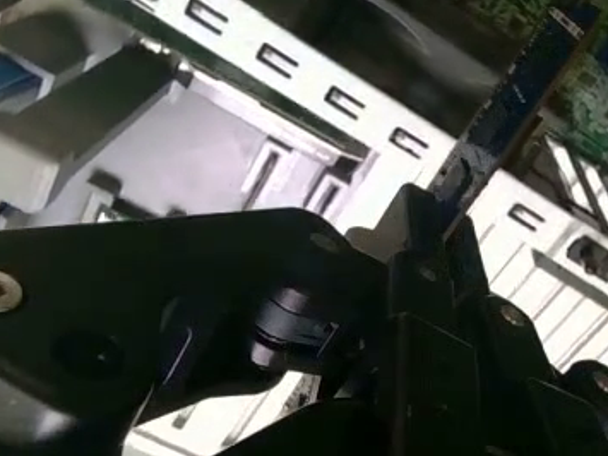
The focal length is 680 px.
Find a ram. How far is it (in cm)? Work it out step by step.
Location: (518, 102)
Edges: (440, 207), (584, 4)
Apparent size = sqrt((584 - 440)^2 + (207 - 4)^2) = 249 px
Actual size ≈ 5.0 cm
Depth = focal length * actual size / apparent size = 680 * 5.0 / 249 = 13.7 cm
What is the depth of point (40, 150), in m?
0.24
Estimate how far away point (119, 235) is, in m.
0.09
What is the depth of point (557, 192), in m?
0.23
